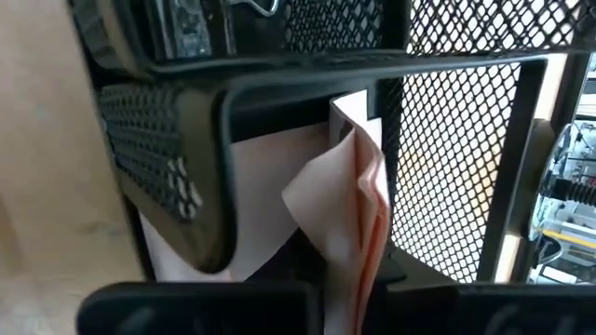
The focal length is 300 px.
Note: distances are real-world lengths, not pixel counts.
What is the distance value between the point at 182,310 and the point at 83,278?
53mm

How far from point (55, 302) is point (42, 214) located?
0.022 m

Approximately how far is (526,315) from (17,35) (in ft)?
0.286

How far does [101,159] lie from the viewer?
67mm

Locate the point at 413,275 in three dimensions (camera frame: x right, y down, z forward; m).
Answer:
(0.022, 0.021, 0.059)

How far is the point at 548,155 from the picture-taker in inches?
11.16

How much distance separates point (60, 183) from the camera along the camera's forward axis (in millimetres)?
62

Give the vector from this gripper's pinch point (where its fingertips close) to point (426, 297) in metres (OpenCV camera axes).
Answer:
(0.006, -0.001, -0.069)

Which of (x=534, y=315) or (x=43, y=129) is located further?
(x=43, y=129)

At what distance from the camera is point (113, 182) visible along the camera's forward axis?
6.9cm

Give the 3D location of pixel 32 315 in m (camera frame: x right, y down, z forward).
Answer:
(-0.058, 0.032, 0.066)

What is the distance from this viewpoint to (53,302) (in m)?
0.068

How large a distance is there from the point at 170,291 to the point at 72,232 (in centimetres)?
4.7

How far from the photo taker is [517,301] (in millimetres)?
34

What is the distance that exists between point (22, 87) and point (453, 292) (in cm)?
7.7

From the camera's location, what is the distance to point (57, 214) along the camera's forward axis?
0.208ft

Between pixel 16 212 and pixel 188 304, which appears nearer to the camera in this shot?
pixel 188 304

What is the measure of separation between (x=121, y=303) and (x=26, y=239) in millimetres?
45

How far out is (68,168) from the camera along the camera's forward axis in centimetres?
6.3

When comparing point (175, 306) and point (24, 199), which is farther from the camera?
point (24, 199)

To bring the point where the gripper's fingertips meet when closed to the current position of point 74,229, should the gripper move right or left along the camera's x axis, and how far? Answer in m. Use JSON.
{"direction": "left", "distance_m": 0.060}

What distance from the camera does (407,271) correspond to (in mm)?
61

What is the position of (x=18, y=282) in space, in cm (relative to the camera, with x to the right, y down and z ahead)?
(-5.8, 2.4, 6.2)

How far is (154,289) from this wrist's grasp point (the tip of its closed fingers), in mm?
78
